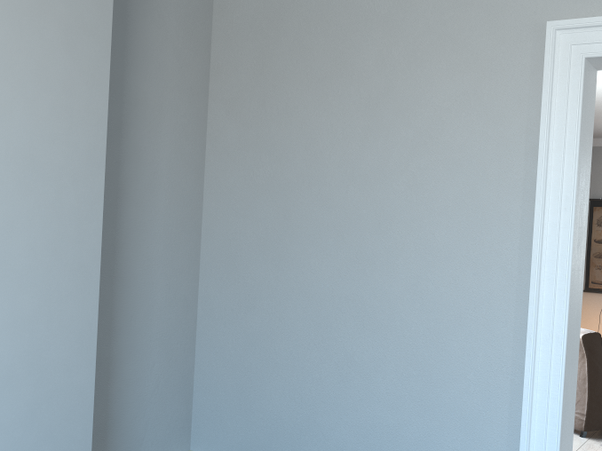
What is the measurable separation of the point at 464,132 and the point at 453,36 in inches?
14.8

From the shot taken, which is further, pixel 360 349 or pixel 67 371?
pixel 360 349

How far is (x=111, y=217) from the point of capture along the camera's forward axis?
10.3 feet

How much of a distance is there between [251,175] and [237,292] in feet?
1.74

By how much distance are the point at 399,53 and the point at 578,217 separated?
37.5 inches

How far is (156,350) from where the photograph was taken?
11.2 ft

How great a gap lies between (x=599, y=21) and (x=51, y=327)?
2120mm

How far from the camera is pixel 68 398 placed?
8.60 feet

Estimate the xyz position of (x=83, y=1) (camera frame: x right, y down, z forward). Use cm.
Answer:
(-72, -74, 262)

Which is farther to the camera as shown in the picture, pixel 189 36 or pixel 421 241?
pixel 189 36

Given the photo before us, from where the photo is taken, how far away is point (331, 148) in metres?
3.32

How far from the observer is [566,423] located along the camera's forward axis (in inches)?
112

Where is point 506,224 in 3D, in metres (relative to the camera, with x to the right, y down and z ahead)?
(0.76, 0.00, 2.93)

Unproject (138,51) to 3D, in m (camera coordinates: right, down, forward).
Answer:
(-0.67, -0.71, 3.25)

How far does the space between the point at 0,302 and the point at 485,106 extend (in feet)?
6.07

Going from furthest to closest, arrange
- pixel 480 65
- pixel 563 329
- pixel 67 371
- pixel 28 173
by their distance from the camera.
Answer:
pixel 480 65 → pixel 563 329 → pixel 67 371 → pixel 28 173

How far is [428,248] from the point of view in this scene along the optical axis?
10.1 ft

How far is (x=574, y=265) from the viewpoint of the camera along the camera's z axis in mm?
2830

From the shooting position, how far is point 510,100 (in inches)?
116

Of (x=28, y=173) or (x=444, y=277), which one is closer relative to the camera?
(x=28, y=173)

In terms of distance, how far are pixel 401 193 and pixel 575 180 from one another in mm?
666

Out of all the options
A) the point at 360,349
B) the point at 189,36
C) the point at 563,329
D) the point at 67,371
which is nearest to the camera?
the point at 67,371

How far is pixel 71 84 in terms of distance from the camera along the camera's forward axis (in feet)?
8.48
